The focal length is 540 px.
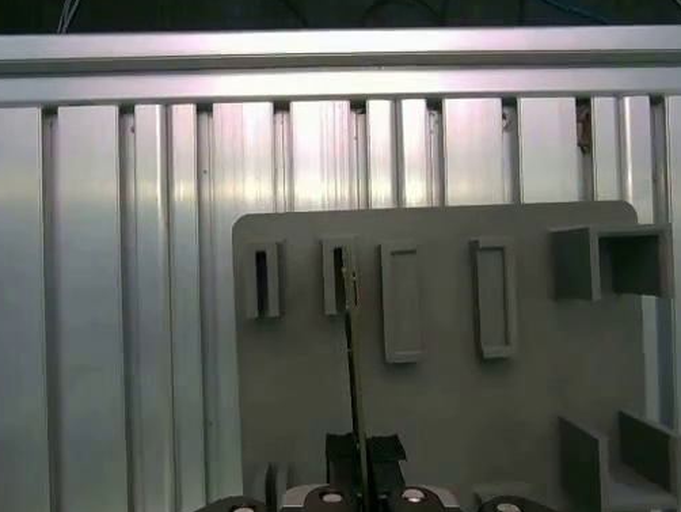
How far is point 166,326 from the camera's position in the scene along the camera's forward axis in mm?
275

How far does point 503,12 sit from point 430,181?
1003 millimetres

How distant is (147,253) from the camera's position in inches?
10.82

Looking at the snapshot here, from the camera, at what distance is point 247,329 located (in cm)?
26.6

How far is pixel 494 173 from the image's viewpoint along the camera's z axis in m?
0.281

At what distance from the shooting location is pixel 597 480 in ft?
0.780

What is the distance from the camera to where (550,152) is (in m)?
0.282

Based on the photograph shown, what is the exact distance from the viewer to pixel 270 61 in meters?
0.281

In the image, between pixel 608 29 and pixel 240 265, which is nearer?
pixel 240 265

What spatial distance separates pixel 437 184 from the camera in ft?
0.921

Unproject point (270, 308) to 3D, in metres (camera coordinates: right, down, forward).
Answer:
(-0.032, 0.024, 0.244)

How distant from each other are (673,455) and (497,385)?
0.260ft

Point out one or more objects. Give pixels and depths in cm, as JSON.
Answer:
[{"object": "grey fixture tray", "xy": [438, 409], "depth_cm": 27.0}, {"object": "ribbed aluminium table", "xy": [73, 327], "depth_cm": 27.3}]

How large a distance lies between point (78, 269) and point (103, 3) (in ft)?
3.416

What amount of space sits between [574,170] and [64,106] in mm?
268

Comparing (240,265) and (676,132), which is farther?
(676,132)

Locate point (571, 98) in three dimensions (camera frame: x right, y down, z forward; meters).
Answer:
(0.122, -0.083, 0.282)
